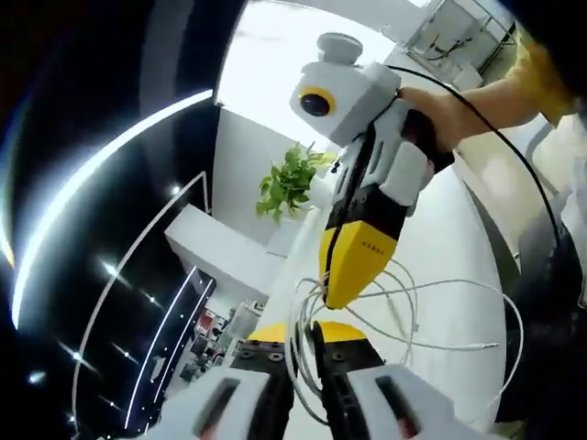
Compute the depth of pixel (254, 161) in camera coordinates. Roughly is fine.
2.73 m, roughly.
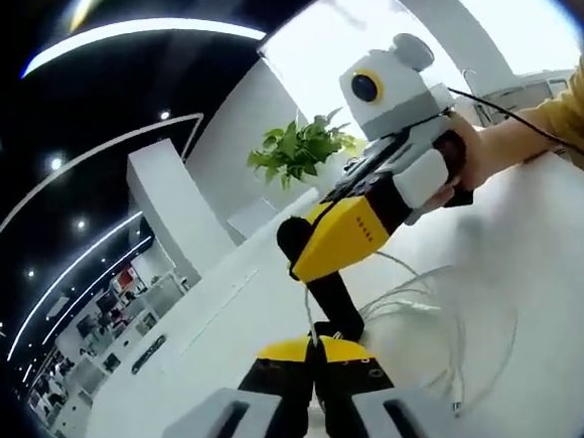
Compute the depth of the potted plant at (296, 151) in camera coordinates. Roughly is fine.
0.72 m, roughly.
